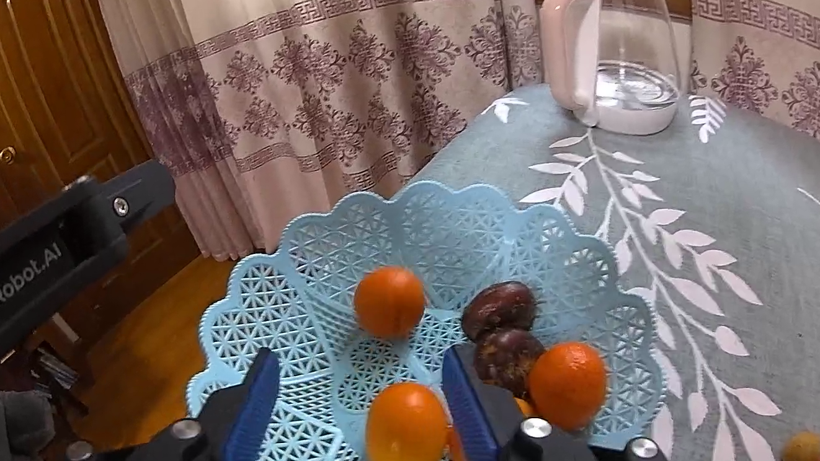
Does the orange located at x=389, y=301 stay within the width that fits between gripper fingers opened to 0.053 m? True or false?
true
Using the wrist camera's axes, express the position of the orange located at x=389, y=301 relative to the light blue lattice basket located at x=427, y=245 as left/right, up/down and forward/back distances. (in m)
left 0.027 m, then down 0.031 m, then back 0.037 m
